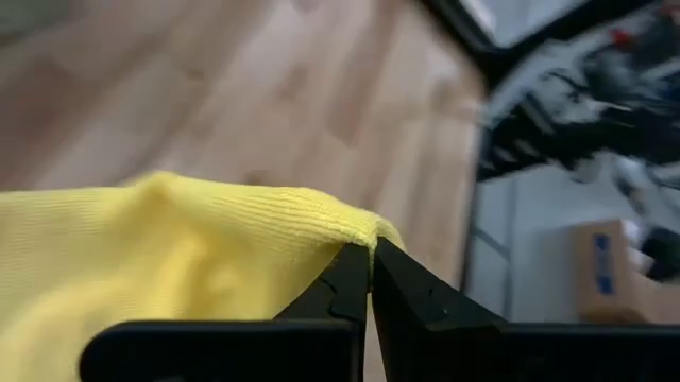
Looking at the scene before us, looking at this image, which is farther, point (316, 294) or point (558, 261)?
point (558, 261)

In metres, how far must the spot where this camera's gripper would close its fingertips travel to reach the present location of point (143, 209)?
0.146

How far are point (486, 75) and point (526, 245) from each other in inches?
86.47

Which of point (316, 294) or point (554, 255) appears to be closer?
point (316, 294)

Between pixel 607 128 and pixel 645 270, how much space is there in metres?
2.611

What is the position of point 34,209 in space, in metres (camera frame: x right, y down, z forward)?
(-0.160, 0.008, 0.176)

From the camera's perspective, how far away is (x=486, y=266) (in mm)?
2050

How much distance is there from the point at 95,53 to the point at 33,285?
14.7 centimetres

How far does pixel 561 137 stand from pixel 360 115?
49.8 cm

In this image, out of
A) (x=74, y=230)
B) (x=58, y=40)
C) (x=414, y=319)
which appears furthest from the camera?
(x=58, y=40)

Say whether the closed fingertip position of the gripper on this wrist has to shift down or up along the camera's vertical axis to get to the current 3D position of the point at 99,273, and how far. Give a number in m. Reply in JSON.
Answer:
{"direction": "down", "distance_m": 0.024}

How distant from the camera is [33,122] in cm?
19.3

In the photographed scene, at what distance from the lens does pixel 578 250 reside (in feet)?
8.968

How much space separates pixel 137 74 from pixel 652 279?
10.748 ft

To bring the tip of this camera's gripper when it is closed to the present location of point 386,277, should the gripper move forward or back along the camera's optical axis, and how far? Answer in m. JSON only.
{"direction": "back", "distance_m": 0.031}

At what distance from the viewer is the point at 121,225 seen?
188 millimetres

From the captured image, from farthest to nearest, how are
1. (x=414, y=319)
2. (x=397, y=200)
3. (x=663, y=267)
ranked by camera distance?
(x=663, y=267), (x=397, y=200), (x=414, y=319)

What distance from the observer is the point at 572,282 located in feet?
8.764

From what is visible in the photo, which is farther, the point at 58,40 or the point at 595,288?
the point at 595,288

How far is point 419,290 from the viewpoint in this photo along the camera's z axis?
0.068 m

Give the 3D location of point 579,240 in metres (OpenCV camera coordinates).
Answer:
(1.935, 0.378, 2.781)

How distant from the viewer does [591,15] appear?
0.458m

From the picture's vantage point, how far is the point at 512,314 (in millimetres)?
2079

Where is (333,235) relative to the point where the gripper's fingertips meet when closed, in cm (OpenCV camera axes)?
(-1.3, -0.6, -0.1)

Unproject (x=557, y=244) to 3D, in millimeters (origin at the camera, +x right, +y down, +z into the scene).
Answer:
(1711, 403, 2720)

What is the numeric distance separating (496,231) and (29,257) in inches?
93.00

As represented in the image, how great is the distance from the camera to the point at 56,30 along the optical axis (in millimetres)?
212
